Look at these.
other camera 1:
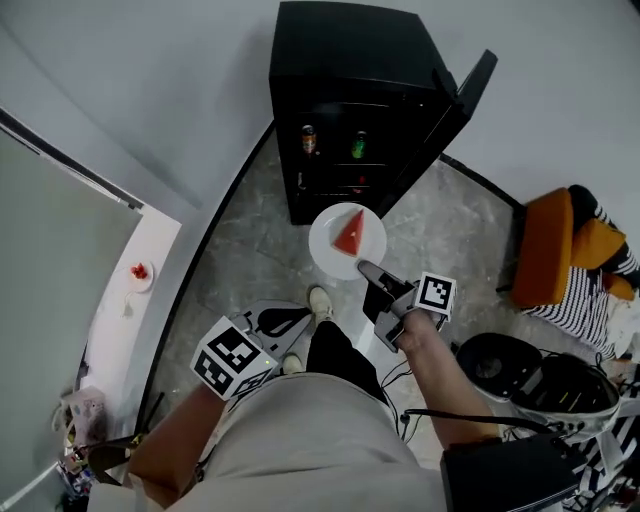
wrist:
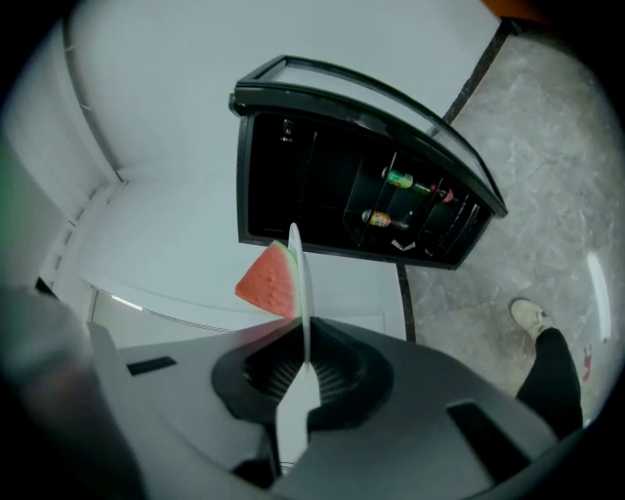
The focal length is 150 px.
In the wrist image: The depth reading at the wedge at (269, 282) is 5.2 inches.
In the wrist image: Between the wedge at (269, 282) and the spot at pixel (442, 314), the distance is 40.0 inches.
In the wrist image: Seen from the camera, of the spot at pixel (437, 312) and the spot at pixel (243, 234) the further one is the spot at pixel (437, 312).
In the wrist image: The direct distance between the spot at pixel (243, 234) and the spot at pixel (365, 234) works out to 17.3 inches.
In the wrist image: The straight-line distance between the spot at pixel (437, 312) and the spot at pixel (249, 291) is 40.9 inches.
